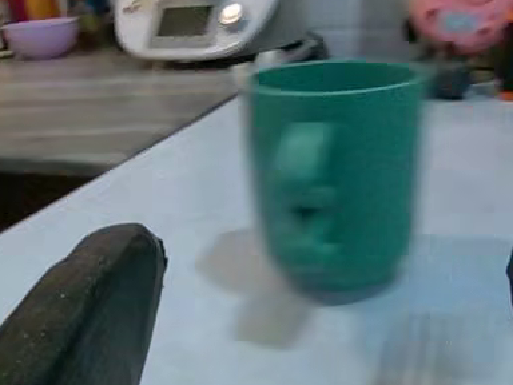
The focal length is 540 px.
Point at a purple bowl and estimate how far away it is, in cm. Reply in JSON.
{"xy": [32, 39], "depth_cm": 99.5}
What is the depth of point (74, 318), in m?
0.07
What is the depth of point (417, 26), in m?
0.61
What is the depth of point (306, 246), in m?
0.20
